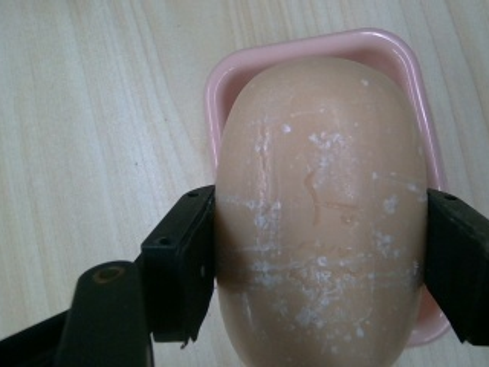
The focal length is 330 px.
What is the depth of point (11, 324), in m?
0.159
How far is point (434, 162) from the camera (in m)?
0.126
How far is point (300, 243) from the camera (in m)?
0.069
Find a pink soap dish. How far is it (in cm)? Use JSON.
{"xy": [369, 46], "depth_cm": 12.9}
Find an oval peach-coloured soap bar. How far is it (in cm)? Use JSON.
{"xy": [321, 210], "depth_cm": 6.9}
